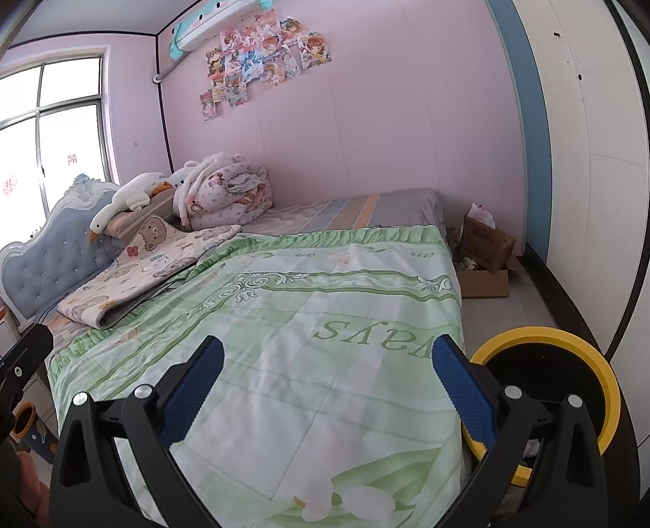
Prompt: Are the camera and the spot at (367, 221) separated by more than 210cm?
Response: no

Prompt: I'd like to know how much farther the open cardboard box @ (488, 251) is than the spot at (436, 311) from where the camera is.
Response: roughly 78.1cm

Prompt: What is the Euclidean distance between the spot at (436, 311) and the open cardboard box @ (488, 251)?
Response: roughly 105.5cm

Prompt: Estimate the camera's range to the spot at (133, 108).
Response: roughly 162.6cm

